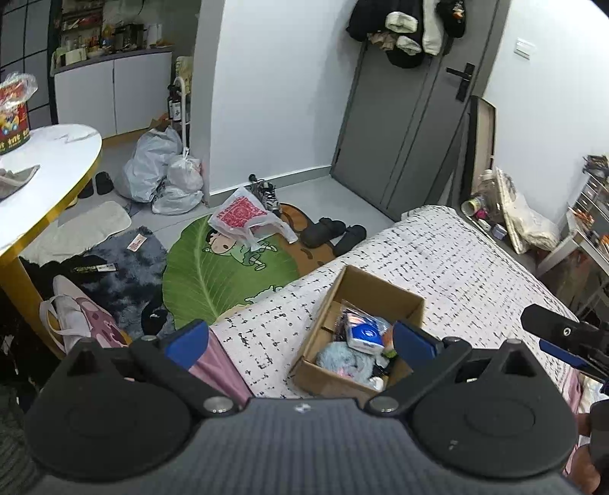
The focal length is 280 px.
distance camera the spot at pixel (74, 326)
Use centimeters.

50 centimetres.

dist the spot at pixel (185, 214) to the spot at pixel (74, 326)? Use centimeters.

90 centimetres.

which one closer to camera, the spot at pixel (158, 163) or the spot at pixel (370, 437)?

The spot at pixel (370, 437).

